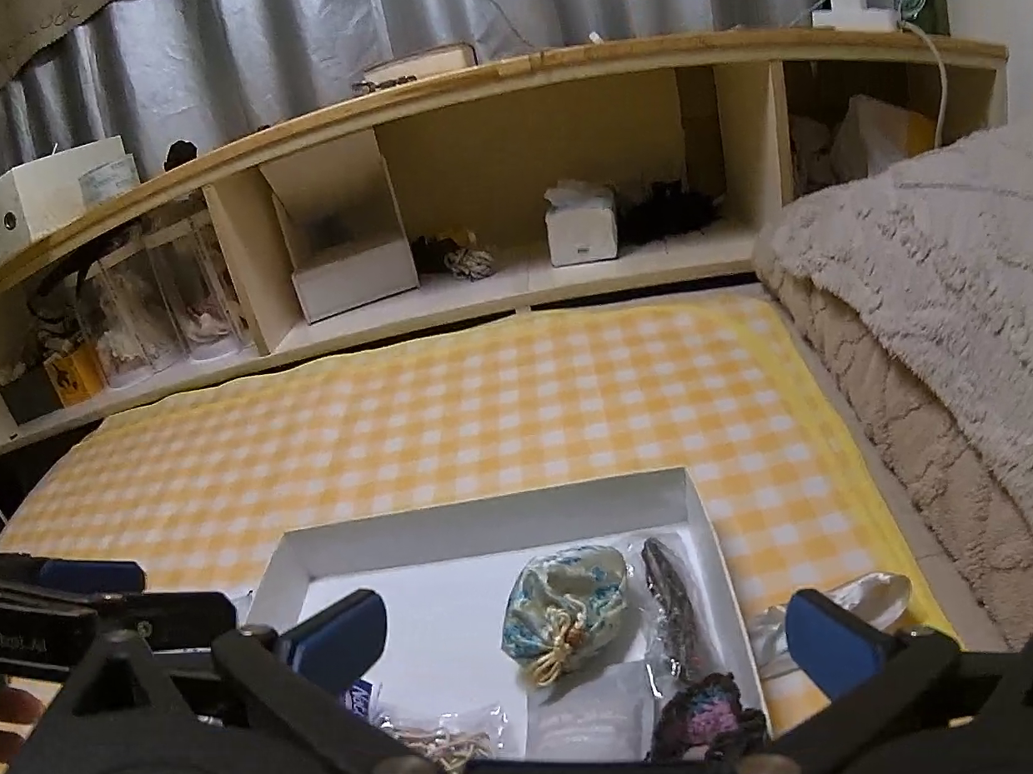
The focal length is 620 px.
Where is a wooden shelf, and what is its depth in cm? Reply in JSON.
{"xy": [495, 197], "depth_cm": 89.2}
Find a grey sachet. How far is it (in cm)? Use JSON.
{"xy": [591, 726], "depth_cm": 30.3}
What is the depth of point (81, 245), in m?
0.67
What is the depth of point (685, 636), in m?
0.35
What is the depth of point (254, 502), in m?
0.55
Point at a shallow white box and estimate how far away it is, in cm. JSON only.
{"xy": [495, 513], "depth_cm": 44.0}
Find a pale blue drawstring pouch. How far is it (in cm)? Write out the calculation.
Pixel: (570, 609)
Opposite edges: (530, 560), (600, 651)
Size in pixels = √((600 − 530)² + (651 − 560)²) = 115 px
Physical size ≈ 6.7 cm
Depth = focal length × physical size / size in pixels = 620 × 6.7 / 115 = 36.1 cm
